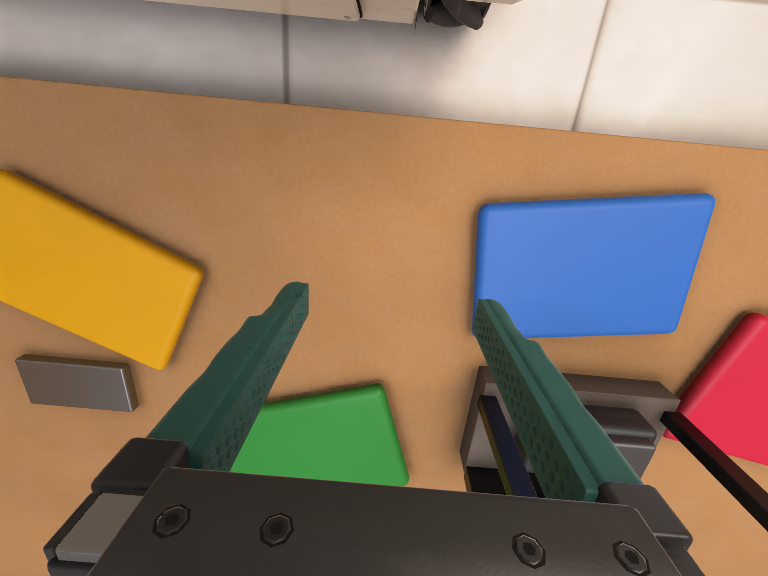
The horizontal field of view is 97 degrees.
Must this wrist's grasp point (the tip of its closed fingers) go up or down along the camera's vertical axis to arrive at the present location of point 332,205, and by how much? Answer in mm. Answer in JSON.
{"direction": "up", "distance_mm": 92}

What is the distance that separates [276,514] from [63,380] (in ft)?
1.744

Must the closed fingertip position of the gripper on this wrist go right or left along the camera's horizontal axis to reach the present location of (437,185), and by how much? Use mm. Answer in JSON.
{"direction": "right", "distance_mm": 48}

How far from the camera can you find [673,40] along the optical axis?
0.328 m

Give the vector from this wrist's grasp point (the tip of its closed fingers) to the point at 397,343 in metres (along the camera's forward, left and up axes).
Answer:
(0.237, -0.012, -0.056)

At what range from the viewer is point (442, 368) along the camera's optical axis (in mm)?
416

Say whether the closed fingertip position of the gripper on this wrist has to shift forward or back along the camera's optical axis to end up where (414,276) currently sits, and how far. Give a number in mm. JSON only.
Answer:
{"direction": "forward", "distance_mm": 204}

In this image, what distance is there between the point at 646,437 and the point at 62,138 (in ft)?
2.127

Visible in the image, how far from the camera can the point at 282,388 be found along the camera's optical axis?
1.423 feet

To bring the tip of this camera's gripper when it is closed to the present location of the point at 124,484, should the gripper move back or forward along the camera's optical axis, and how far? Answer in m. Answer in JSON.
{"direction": "back", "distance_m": 0.106}

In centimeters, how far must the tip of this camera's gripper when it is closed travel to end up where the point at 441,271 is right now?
21.1

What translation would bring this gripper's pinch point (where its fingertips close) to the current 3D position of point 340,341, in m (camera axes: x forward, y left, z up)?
(0.238, 0.055, -0.054)

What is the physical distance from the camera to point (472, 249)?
1.178ft

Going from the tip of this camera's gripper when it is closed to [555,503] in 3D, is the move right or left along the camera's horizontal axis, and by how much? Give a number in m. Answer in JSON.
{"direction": "right", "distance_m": 0.025}

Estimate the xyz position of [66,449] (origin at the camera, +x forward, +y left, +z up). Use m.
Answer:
(0.484, 0.447, -0.227)

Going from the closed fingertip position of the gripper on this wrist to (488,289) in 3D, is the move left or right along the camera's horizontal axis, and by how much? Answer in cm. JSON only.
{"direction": "right", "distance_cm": 10.4}

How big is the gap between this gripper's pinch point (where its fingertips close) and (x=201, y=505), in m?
0.122

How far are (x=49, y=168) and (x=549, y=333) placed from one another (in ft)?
1.760

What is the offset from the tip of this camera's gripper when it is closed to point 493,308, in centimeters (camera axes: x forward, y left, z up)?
(-1.4, -4.5, 0.0)

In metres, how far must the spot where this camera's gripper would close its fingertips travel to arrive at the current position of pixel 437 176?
0.207
